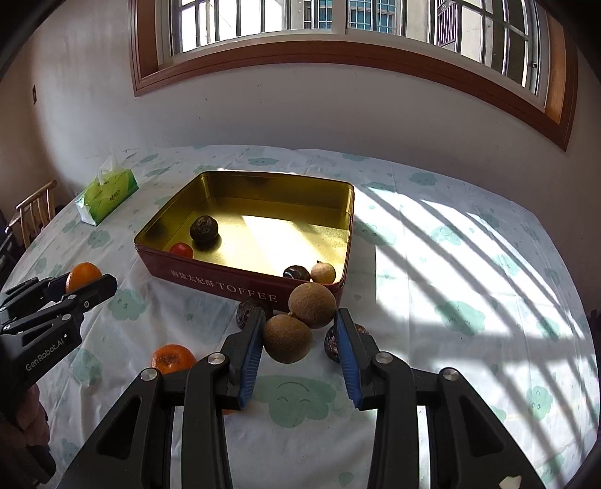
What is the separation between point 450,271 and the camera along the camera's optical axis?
0.814 feet

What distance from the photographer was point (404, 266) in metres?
0.255

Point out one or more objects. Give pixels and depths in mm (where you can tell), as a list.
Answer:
- small red fruit [181,249]: 241 mm
- dark small fruit [297,272]
- wooden chair [34,211]
- dark wrinkled fruit [204,228]: 270 mm

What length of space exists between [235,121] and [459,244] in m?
0.673

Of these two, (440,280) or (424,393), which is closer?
(424,393)

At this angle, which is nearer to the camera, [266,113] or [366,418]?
[366,418]

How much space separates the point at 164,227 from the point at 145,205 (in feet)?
0.496

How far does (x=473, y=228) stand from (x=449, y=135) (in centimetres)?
32.6

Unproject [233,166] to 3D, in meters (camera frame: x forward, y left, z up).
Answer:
(0.448, 0.136, 0.185)

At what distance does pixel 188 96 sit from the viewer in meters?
0.576

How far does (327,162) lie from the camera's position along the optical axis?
0.448m

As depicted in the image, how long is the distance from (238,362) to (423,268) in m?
0.249

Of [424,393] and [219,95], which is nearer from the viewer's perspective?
[424,393]

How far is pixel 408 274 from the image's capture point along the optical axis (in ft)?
0.809

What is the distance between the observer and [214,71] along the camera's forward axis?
19.52 inches

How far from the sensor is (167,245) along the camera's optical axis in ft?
0.916

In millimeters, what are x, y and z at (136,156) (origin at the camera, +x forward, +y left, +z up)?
(585, 546, 332)

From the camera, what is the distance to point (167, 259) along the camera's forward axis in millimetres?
205
